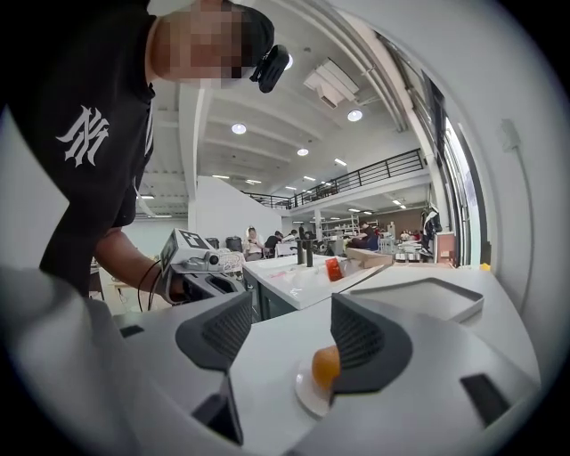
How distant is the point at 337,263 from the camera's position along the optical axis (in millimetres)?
917

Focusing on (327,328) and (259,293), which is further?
(259,293)

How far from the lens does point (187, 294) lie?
17.1cm

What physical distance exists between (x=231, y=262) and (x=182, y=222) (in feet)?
16.21

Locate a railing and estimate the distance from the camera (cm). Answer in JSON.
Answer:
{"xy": [373, 171], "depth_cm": 461.6}

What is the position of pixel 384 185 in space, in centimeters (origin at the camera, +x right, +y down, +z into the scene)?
(357.1, -151.5, 414.2)

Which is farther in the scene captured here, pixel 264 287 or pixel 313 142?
pixel 313 142

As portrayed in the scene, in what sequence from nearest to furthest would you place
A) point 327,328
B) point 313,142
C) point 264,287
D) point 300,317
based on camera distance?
point 327,328 < point 300,317 < point 264,287 < point 313,142

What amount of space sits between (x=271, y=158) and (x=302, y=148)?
1613mm

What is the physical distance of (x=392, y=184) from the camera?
392.5 centimetres

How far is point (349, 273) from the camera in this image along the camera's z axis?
0.80 meters

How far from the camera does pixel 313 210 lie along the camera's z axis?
21.884 ft

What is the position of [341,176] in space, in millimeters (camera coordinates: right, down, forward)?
(2545, -2318, 5696)

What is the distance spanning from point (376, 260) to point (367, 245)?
9.929 ft

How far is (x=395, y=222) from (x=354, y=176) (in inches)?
139.91

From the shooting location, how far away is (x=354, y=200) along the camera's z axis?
533.1 centimetres

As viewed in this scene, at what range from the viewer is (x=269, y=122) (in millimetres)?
4378

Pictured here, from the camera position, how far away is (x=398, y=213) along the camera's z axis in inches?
231.48
